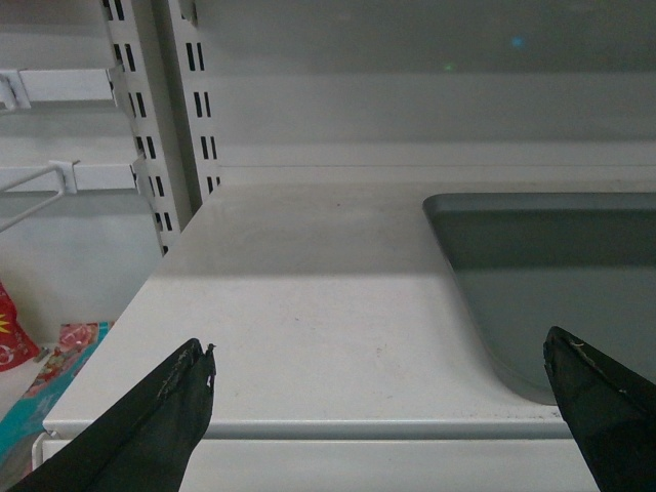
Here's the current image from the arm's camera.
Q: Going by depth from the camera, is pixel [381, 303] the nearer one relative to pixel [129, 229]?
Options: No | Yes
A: Yes
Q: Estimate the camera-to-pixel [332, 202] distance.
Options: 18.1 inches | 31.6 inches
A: 18.1 inches
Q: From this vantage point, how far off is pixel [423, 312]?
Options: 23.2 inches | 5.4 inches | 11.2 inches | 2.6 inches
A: 11.2 inches
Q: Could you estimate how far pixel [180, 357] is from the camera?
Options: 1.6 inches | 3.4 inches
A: 3.4 inches
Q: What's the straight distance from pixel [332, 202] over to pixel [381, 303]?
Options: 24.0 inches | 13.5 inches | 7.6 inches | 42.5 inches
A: 7.6 inches
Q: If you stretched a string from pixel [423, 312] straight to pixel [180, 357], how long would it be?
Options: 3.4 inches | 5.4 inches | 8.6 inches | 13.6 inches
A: 8.6 inches
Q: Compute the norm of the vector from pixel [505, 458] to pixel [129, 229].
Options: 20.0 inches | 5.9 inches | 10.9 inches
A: 20.0 inches
